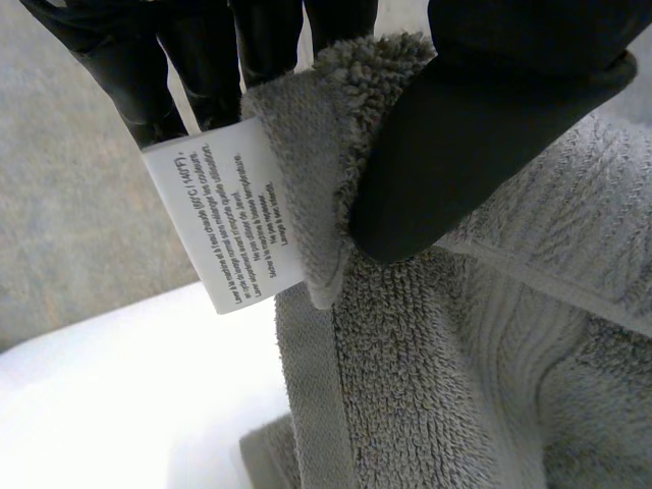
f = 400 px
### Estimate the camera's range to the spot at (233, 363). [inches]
roughly 15 inches

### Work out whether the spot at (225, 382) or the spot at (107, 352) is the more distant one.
the spot at (107, 352)

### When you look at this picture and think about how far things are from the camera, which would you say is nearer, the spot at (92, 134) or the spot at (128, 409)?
the spot at (128, 409)

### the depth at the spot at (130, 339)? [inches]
roughly 19 inches

